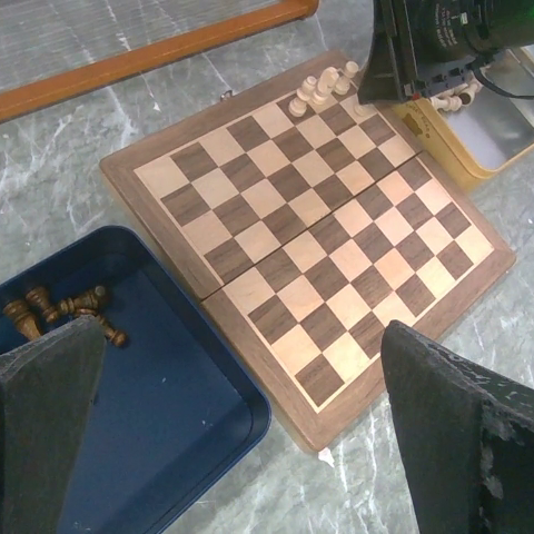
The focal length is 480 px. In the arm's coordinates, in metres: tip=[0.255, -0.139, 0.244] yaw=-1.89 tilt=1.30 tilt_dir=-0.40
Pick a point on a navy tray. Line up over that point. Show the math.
Navy tray: pixel (180, 412)
Where the gripper would land: (166, 412)
Gap right in the image ≈ 0.010 m
Gap up in the image ≈ 0.000 m
Image right, in the arm's axes = (cos(yaw), sin(yaw)) = (cos(-1.89), sin(-1.89)) = (-0.314, -0.949)
Image up, in the arm's axes = (-sin(yaw), cos(yaw)) = (0.949, -0.314)
Move = gap right * image right + gap up * image up = 0.010 * (-0.314, -0.949) + 0.000 * (0.949, -0.314) = (-0.003, -0.009) m
Target = tip + move = (0.255, -0.139) + (-0.003, -0.009) = (0.252, -0.148) m
Distance to move = sqrt((-0.003)^2 + (-0.009)^2) = 0.009 m
Lined up before the move (within 0.02 m)? 0.009 < 0.02, so yes
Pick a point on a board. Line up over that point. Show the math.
Board: pixel (315, 230)
Where the gripper would land: (166, 412)
Gap right in the image ≈ 0.113 m
Gap up in the image ≈ 0.155 m
Image right, in the arm's axes = (cos(yaw), sin(yaw)) = (cos(-1.89), sin(-1.89)) = (-0.314, -0.949)
Image up, in the arm's axes = (-sin(yaw), cos(yaw)) = (0.949, -0.314)
Move = gap right * image right + gap up * image up = 0.113 * (-0.314, -0.949) + 0.155 * (0.949, -0.314) = (0.112, -0.156) m
Target = tip + move = (0.255, -0.139) + (0.112, -0.156) = (0.367, -0.295) m
Distance to move = sqrt(0.112^2 + (-0.156)^2) = 0.192 m
Lined up before the move (within 0.02 m)? 0.192 >= 0.02, so no
